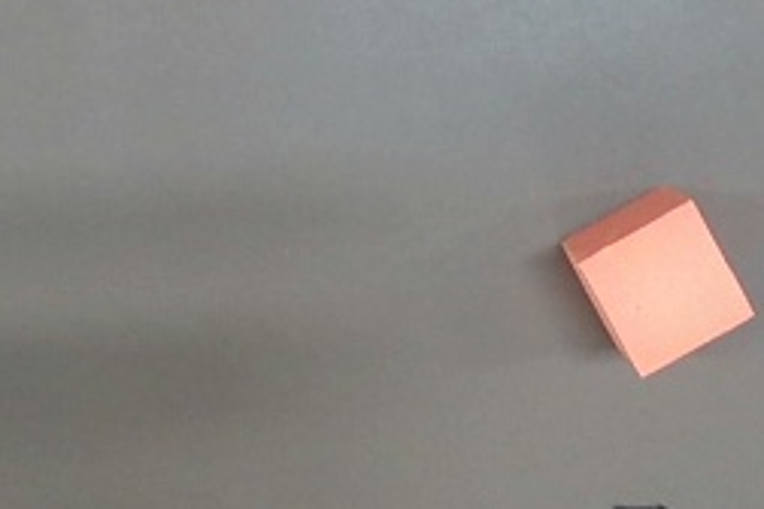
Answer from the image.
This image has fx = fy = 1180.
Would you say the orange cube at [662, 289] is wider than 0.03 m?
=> yes
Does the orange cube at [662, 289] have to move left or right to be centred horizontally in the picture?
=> left
